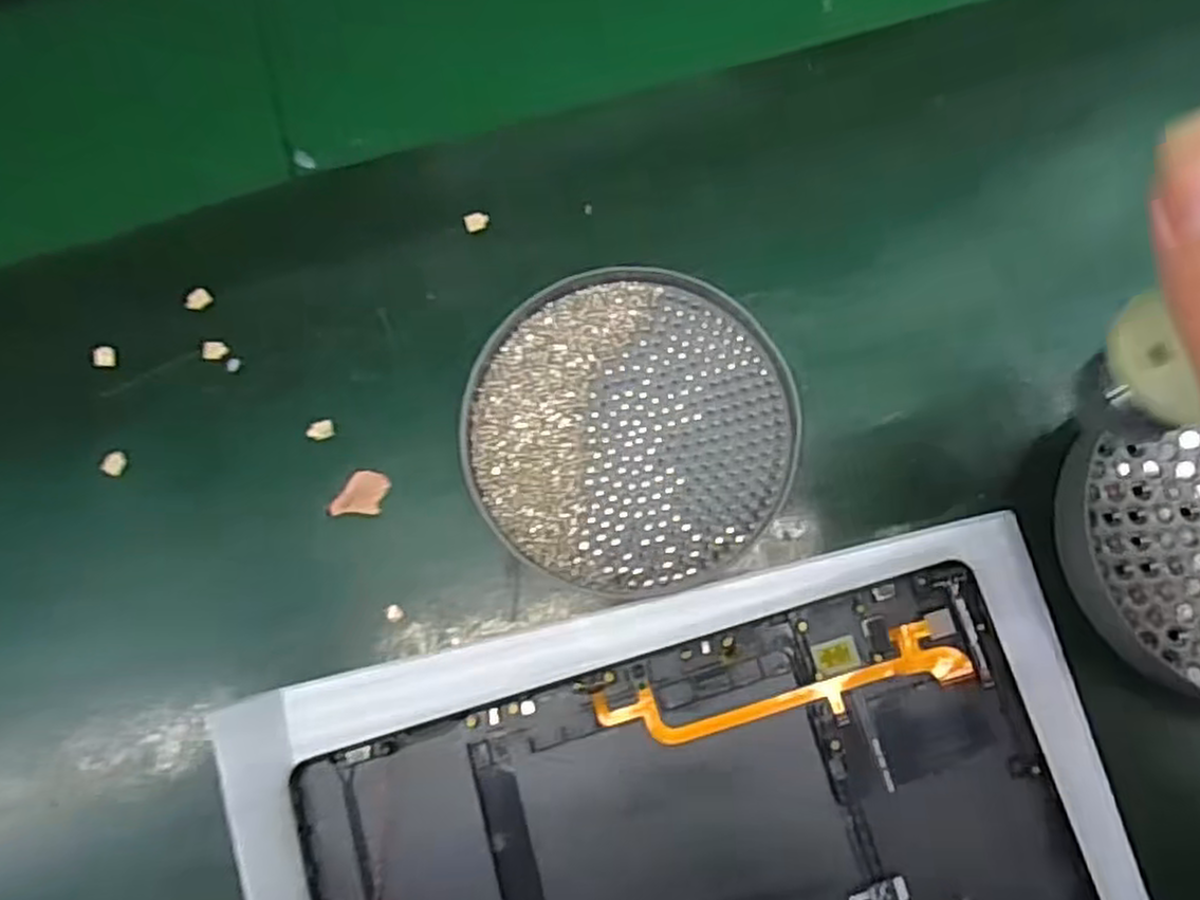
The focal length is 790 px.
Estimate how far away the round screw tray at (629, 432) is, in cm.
28.1
